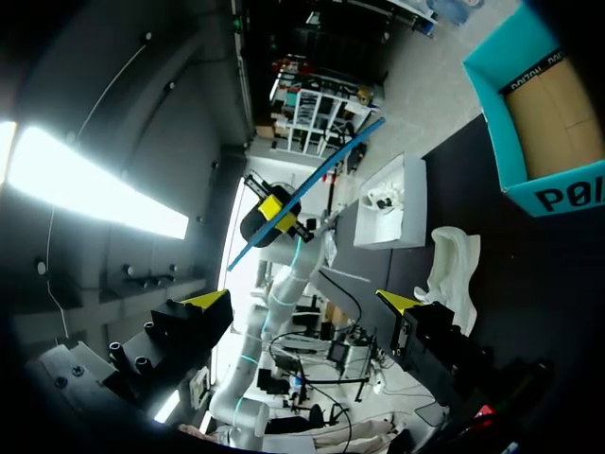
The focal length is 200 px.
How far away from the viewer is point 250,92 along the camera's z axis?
365.2 cm

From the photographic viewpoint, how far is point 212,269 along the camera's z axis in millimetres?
4687

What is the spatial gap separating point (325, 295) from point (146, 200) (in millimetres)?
1807

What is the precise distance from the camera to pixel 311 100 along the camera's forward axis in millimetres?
3135

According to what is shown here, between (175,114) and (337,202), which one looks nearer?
(175,114)

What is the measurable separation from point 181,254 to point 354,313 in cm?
419.1

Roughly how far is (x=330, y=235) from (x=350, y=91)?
2671mm

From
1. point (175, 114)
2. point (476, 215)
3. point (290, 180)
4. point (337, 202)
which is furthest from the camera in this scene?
point (290, 180)

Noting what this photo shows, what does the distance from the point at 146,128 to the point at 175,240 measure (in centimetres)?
238.9

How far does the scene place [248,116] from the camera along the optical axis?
435.0 cm

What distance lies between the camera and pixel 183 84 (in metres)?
2.38

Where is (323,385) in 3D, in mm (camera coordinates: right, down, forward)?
(308, 2605, 2428)

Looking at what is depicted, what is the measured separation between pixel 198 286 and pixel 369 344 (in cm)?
404.5

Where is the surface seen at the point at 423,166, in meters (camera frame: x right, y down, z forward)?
(0.393, -0.187, 0.564)

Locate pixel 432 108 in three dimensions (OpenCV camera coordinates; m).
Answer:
(1.297, -1.165, 1.476)

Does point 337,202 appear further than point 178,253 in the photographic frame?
Yes

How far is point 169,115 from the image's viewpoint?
2.40 m

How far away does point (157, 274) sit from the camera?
2.92 meters

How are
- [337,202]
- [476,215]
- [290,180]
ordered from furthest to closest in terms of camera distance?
[290,180] → [337,202] → [476,215]

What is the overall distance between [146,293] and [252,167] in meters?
4.02

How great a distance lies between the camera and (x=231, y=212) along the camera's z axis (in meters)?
4.92

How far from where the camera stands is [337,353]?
178.2 centimetres
